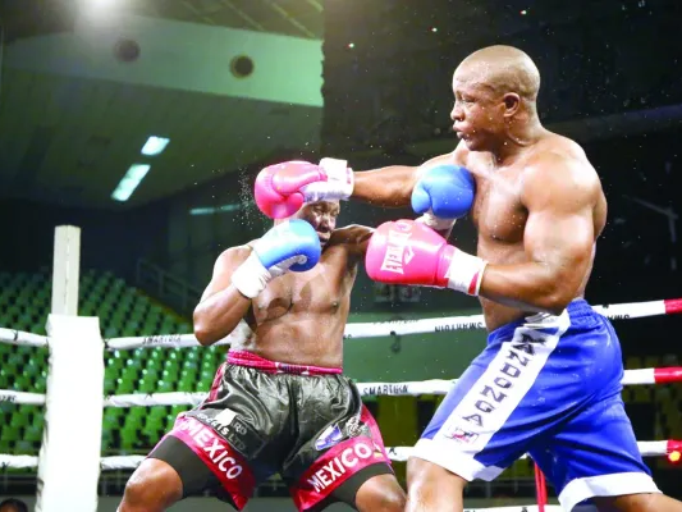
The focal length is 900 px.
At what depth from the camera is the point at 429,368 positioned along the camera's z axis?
892 cm

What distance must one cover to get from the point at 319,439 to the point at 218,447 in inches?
9.5

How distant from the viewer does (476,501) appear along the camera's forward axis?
266 inches

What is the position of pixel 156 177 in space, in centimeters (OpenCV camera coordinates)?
(-246, -105, 1198)

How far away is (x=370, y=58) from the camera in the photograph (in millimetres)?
8517

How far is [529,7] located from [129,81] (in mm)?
4206

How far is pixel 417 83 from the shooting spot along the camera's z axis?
326 inches

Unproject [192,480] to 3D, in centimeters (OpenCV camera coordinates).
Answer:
(-35, 52, 209)

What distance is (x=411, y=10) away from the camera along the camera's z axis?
835cm

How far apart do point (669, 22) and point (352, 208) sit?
3.28 meters

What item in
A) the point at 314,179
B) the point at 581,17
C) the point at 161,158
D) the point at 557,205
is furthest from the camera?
the point at 161,158

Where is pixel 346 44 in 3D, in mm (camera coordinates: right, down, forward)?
(49, -2031, 8652)

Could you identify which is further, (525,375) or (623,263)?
(623,263)

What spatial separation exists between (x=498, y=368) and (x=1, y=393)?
5.86 ft

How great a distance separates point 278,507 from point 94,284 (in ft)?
18.4

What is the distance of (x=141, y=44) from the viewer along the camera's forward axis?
9.69m

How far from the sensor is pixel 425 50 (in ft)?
27.1

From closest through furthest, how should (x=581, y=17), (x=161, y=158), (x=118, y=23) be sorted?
(x=581, y=17), (x=118, y=23), (x=161, y=158)

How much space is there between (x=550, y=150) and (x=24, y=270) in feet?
35.9

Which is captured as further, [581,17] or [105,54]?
[105,54]

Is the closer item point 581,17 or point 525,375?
point 525,375

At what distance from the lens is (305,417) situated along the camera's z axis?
2.18 m

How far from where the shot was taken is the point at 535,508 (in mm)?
2433
